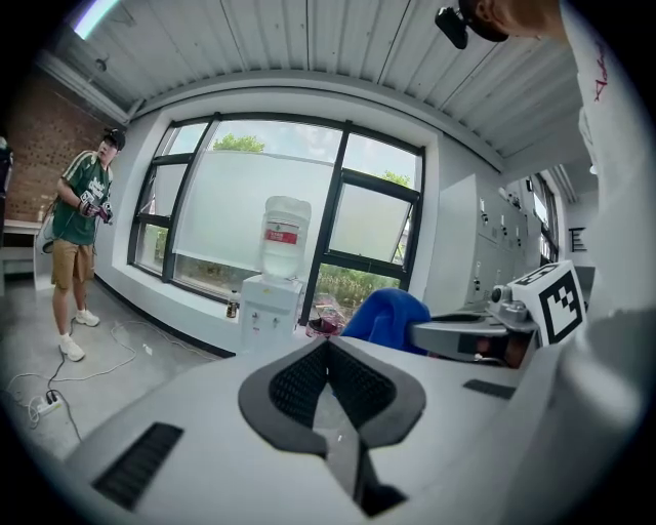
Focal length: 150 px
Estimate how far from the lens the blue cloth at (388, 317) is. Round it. 16 cm or so.
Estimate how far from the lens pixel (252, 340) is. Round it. 78 cm or so.
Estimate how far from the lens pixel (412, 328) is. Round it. 15 cm or so.
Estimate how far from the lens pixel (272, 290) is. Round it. 75 cm or so.
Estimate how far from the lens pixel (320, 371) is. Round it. 9 cm or so.
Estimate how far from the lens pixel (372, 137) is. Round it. 148 cm or so.
